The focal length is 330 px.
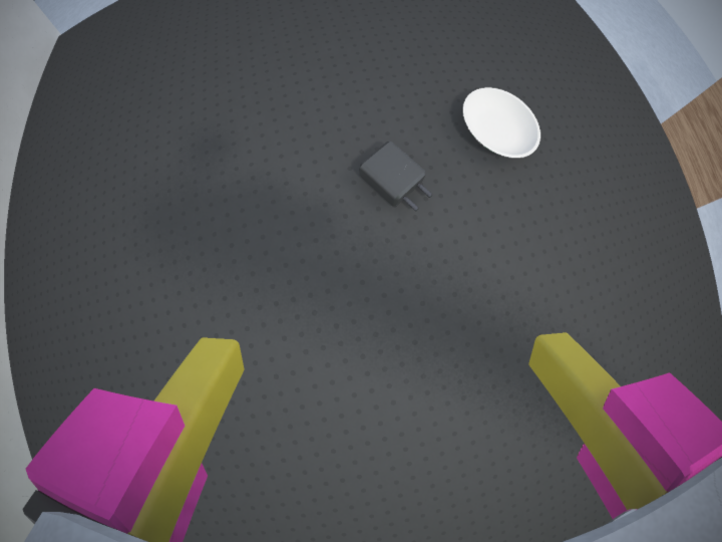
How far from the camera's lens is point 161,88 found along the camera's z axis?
0.314 metres

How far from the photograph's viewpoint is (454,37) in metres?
0.340

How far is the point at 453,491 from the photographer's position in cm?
25.2

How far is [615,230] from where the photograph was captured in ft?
0.993

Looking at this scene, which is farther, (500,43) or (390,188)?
(500,43)

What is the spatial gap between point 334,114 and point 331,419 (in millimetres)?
290

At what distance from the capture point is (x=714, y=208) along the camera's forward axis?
131.6 cm

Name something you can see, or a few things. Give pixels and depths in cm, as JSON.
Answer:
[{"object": "bowl", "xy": [501, 122], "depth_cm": 31.3}, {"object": "charger", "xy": [393, 175], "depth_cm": 27.6}]

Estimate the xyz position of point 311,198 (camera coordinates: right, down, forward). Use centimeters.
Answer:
(-4.5, -6.6, 29.4)

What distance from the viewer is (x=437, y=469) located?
256 mm

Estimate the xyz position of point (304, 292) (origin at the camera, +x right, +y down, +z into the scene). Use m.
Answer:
(-0.049, 0.018, 0.279)

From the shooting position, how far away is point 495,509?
0.815ft

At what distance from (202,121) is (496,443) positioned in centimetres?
44.3

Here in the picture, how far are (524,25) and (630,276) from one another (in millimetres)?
386

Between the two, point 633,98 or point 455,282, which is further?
point 633,98

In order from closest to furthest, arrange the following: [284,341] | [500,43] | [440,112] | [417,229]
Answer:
1. [284,341]
2. [417,229]
3. [440,112]
4. [500,43]

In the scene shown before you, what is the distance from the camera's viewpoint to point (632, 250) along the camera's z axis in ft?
0.983

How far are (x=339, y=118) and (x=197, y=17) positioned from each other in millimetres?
308
